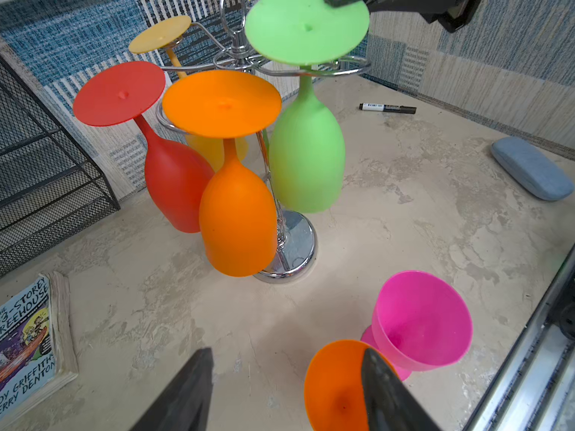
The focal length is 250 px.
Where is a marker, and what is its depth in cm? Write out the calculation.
Location: (370, 107)
Edge pixels: (359, 106), (415, 110)
Span in pixels = √((415 − 359)² + (110 − 106)²) = 56 px
Real span ≈ 14.6 cm
Depth = focal length × real span / span in pixels = 250 × 14.6 / 56 = 65.2 cm
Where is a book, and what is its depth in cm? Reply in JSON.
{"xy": [31, 362], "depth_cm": 38.6}
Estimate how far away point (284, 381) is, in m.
0.363
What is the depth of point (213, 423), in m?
0.344
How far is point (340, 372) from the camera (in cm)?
25.6
